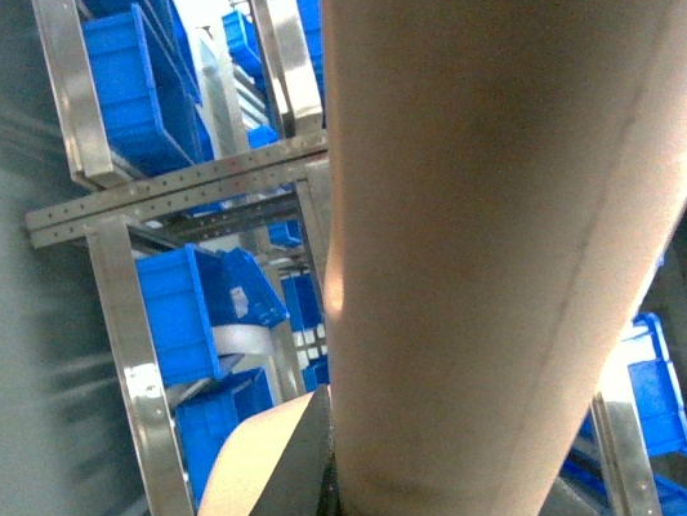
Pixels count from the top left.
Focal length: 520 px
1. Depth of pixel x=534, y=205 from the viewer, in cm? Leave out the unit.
4.4
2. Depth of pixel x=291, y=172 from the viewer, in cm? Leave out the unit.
131.7
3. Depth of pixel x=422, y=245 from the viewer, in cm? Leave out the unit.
4.8
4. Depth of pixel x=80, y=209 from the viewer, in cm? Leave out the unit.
140.0
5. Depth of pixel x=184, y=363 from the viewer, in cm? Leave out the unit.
127.1
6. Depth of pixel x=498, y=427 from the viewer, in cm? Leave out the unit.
5.5
